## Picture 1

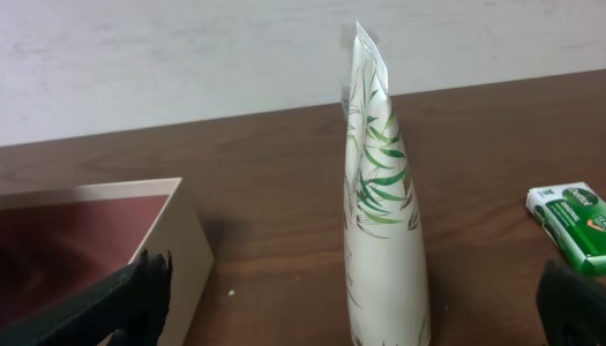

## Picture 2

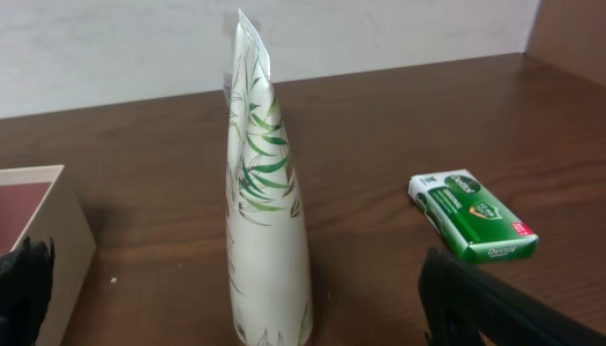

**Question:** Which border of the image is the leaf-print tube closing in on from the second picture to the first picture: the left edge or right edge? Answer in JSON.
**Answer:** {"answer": "right edge"}

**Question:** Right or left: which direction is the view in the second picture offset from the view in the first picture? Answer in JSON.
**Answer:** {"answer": "right"}

